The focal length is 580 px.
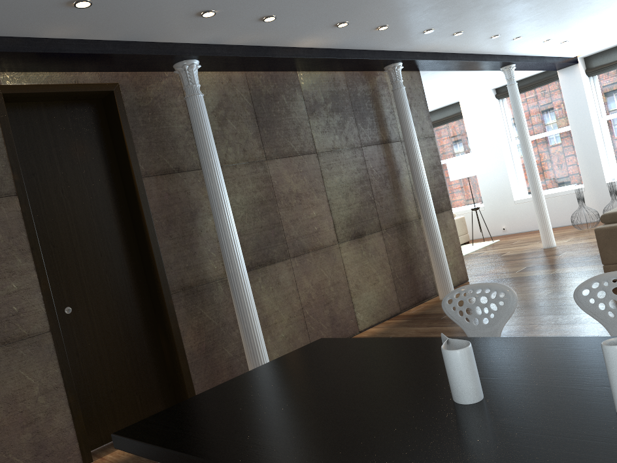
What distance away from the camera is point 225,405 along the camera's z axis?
2285 mm

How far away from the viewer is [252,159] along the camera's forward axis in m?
5.63

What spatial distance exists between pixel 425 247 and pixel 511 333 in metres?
2.48

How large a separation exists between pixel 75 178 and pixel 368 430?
12.3 feet

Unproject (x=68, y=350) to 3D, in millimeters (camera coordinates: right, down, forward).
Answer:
(-1841, 911, 4451)

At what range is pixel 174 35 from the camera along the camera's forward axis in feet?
14.9

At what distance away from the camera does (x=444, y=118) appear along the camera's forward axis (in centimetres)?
1286

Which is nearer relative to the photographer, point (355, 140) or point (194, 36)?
point (194, 36)

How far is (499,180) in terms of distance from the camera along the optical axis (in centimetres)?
1196

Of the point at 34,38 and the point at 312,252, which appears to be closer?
the point at 34,38

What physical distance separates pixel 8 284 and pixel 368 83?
4627mm

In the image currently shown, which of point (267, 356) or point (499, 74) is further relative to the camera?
point (499, 74)

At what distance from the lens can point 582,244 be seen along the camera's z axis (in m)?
8.66

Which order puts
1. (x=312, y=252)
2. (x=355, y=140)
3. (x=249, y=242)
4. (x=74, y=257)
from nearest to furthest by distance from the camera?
(x=74, y=257) → (x=249, y=242) → (x=312, y=252) → (x=355, y=140)

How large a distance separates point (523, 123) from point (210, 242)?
19.5 ft

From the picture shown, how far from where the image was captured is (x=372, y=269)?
6.57 meters

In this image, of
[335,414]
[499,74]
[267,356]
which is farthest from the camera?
[499,74]

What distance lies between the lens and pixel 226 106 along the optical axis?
18.0 ft

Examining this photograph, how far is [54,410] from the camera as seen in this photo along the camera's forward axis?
4.10 metres

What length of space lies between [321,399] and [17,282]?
9.44ft

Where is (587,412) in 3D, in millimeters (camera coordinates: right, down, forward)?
(709, 461, 1484)

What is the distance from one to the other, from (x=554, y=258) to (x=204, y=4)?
19.8 ft

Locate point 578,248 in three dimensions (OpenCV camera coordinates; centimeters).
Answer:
(387, 25, 833)
